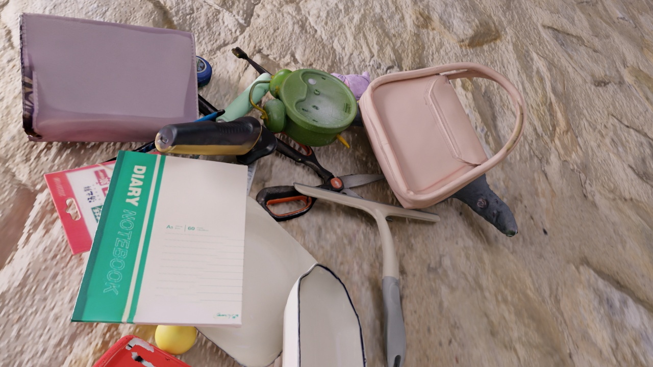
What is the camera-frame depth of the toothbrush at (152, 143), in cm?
56.7
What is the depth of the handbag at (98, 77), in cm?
59.0
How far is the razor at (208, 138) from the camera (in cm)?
58.1
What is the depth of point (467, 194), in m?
0.707
